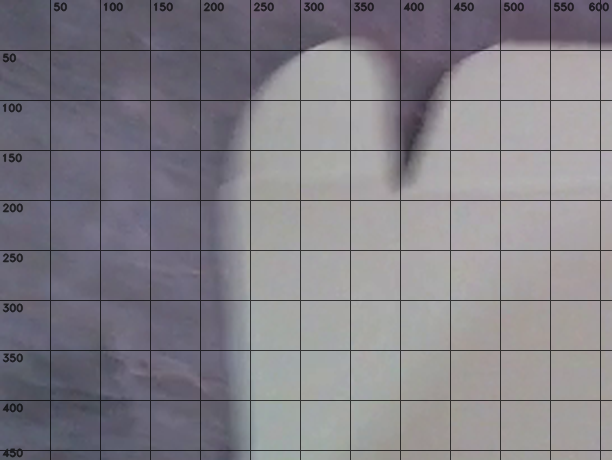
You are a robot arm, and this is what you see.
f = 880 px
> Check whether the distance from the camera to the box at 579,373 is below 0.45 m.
Yes.
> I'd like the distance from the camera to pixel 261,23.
Around 0.214 m.
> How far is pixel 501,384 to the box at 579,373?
Around 0.022 m.
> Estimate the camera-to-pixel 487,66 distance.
Around 0.228 m.
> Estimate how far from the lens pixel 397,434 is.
Around 0.206 m.
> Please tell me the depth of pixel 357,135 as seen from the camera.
Around 0.216 m.
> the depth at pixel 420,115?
Around 0.221 m.
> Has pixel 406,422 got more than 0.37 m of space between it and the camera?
No.
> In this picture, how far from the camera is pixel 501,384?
Around 0.214 m.
